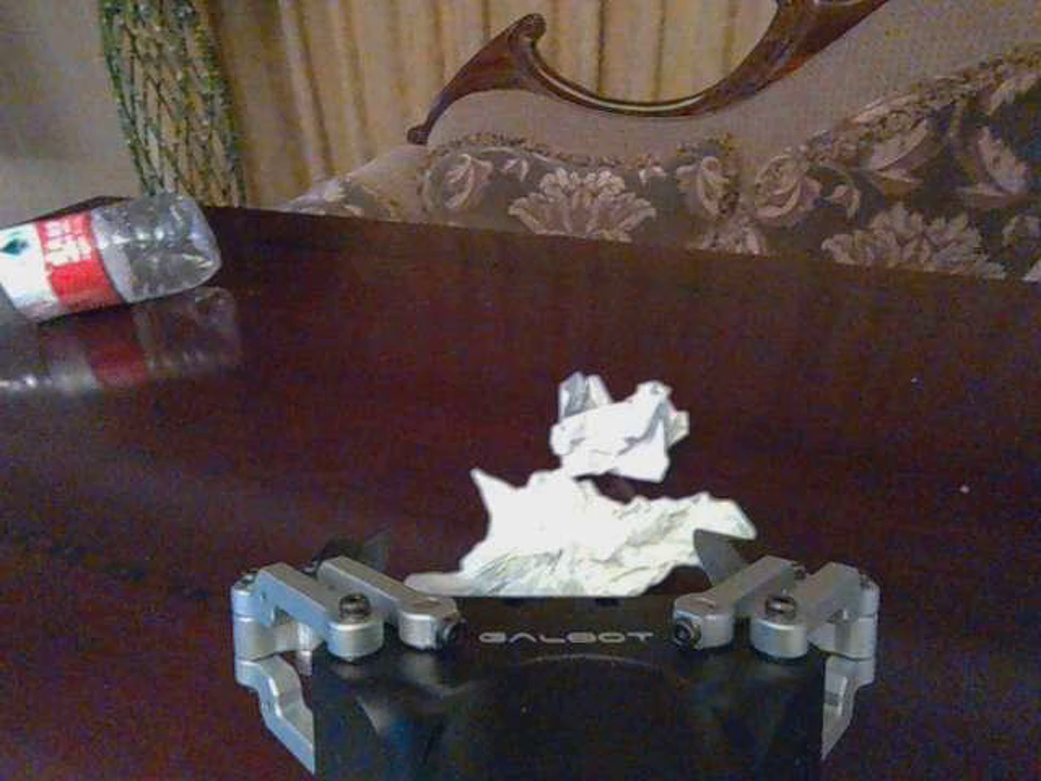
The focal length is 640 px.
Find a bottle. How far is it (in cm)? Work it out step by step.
Position in the image: (147, 248)
Opposite edges: (94, 210), (113, 305)
Span in the image = √((113 − 94)² + (305 − 210)²) = 97 px
Actual span ≈ 5.9 cm
Distance from the camera = focal length × actual span ÷ span in the image = 640 × 5.9 ÷ 97 = 38.9 cm
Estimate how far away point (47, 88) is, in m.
2.212
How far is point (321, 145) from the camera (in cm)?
240.1
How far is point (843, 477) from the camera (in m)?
0.269
